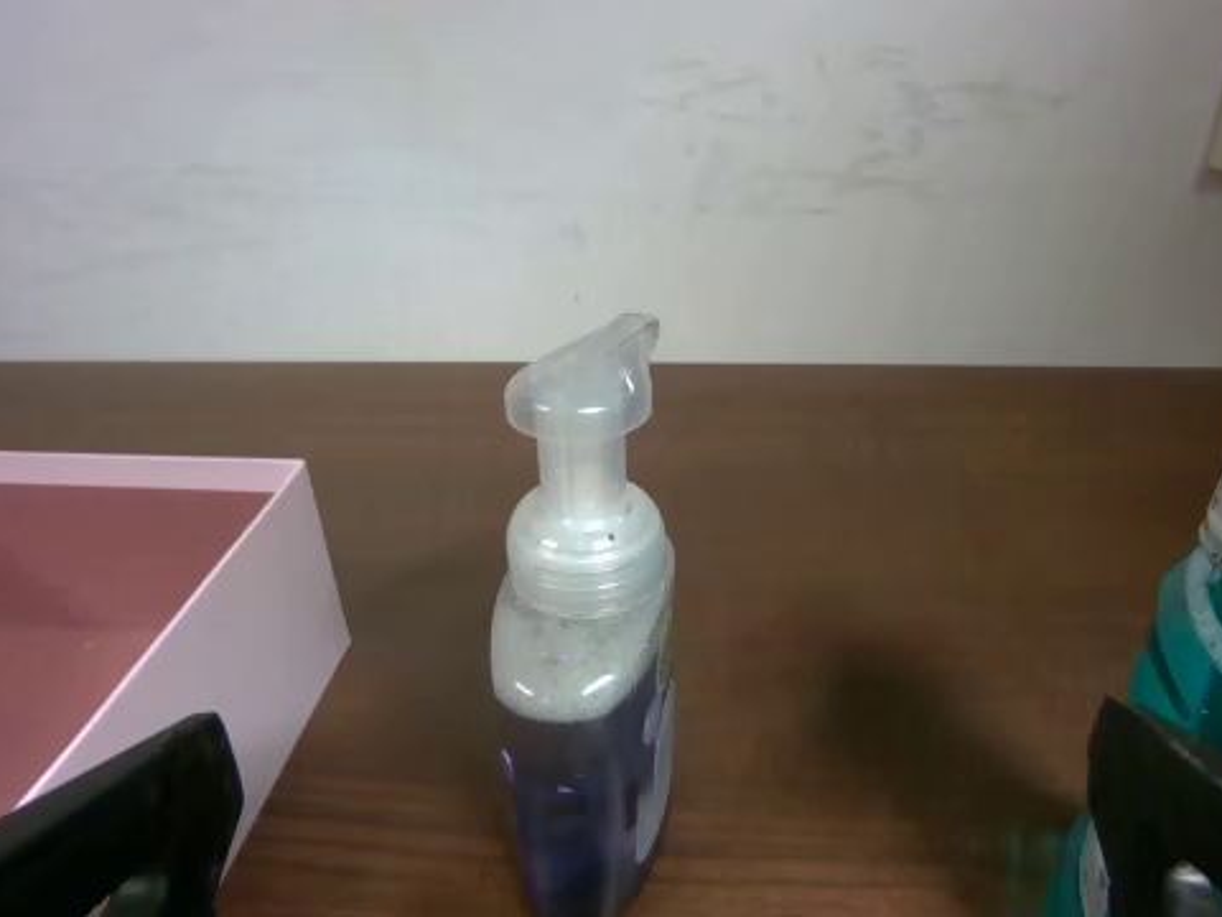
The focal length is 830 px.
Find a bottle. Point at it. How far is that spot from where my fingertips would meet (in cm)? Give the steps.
Where the fingertips would meet: at (630, 760), depth ≈ 9.5 cm
Bottle: at (584, 597), depth ≈ 19.9 cm
Forward = object depth - fingertip depth = 19.9 - 9.5 = 10.4 cm
Right of the fingertips ≈ -1.1 cm
Down from the fingertips ≈ -0.1 cm
Total distance = √(forward² + right² + down²) = √(10.4² + (-1.1)² + (-0.1)²) = 10.5 cm
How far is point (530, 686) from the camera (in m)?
0.202
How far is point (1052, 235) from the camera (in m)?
0.563
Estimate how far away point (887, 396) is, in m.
0.567
